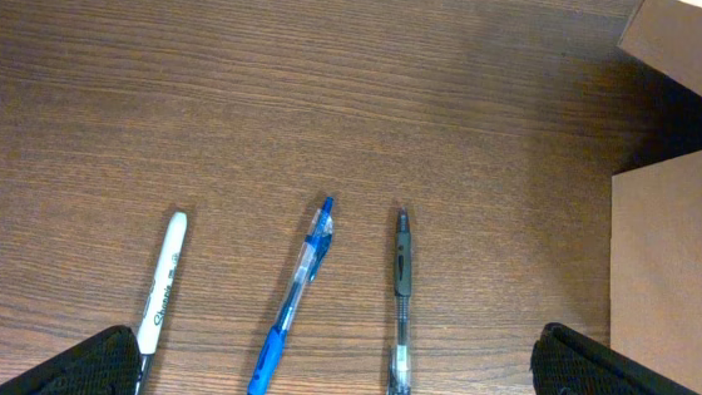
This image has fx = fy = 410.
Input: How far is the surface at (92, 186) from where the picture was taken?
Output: From the viewpoint of this photo, the surface at (92, 186) is 25.9 cm away.
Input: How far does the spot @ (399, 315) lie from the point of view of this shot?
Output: The estimated depth of the spot @ (399, 315) from the camera is 26.2 cm.
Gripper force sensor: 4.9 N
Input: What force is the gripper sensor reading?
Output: 4.9 N
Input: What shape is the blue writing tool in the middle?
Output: Long and thin
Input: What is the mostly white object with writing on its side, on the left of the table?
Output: It is a Sharpie marker.
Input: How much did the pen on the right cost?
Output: Can't tell from the photo
